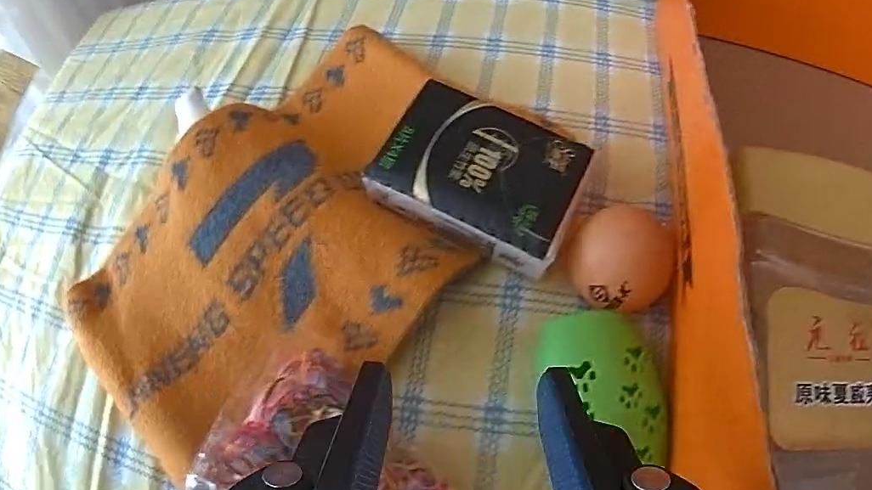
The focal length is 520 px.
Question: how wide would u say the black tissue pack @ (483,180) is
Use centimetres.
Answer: Maybe 7.0 centimetres.

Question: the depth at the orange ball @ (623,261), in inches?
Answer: 6.5 inches, roughly.

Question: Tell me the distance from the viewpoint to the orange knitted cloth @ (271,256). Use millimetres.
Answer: Its depth is about 178 millimetres.

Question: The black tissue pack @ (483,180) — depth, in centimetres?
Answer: Roughly 17.8 centimetres from the viewpoint.

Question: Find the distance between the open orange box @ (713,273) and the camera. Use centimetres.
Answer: Approximately 11.8 centimetres.

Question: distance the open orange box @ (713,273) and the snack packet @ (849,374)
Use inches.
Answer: About 2.1 inches.

